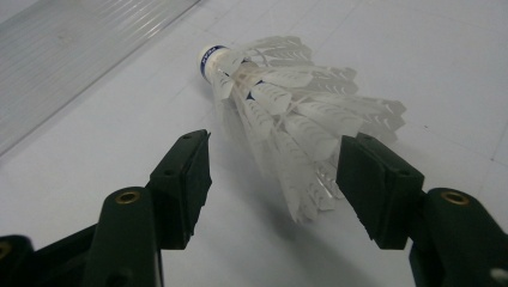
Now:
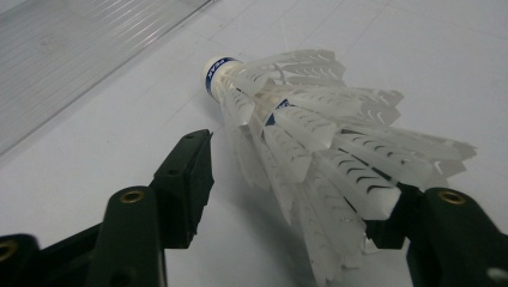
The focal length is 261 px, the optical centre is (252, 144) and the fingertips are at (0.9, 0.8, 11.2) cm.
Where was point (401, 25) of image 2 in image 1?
[378, 14]
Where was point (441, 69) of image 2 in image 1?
[409, 52]
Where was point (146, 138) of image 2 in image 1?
[152, 117]
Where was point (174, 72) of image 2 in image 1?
[174, 60]
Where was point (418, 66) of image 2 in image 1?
[390, 49]
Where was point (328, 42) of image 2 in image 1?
[312, 30]
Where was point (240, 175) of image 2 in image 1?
[227, 141]
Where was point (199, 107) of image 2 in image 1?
[196, 89]
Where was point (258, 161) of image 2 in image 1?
[241, 130]
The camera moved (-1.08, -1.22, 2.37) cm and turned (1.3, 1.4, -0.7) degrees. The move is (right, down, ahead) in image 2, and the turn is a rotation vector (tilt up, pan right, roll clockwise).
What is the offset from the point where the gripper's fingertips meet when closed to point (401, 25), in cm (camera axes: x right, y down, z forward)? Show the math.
In image 1: (378, 14)
Lens distortion: small
Without the rotation = (378, 14) rotated by (-1.3, -1.4, 0.7) degrees = (370, 24)
Shift in x = 370 − 401 = -31 px
Pixels from centre = 370 − 252 = 118 px
Depth = (focal length × move right − pixels from centre × move ahead) ÷ shift = (261 × (-1.08) − 118 × 2.37) ÷ (-31) = (-281.88 − 279.66) ÷ (-31) = -561.54 ÷ (-31) = 18.1 cm
Right of the camera ≈ 10.5 cm
Down from the camera ≈ -8.3 cm
Offset = (right, down, depth) − fingertips = (10.5, -8.3, 18.1) − (0.9, 0.8, 11.2) = (9.6, -9.1, 6.9) cm
If I closed now, would that point be between the fingertips? no
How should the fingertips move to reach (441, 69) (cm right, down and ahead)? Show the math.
In image 1: (409, 52)
Lens distortion: small
Without the rotation = (409, 52) rotated by (-1.3, -1.4, 0.7) degrees = (400, 62)
Shift in x = 400 − 441 = -41 px
Pixels from centre = 400 − 252 = 148 px
Depth = (focal length × move right − pixels from centre × move ahead) ÷ shift = (261 × (-1.08) − 148 × 2.37) ÷ (-41) = (-281.88 − 350.76) ÷ (-41) = -632.64 ÷ (-41) = 15.4 cm
Right of the camera ≈ 11.3 cm
Down from the camera ≈ -4.5 cm
Offset = (right, down, depth) − fingertips = (11.3, -4.5, 15.4) − (0.9, 0.8, 11.2) = (10.4, -5.3, 4.2) cm
If I closed now, would that point be between the fingertips? no
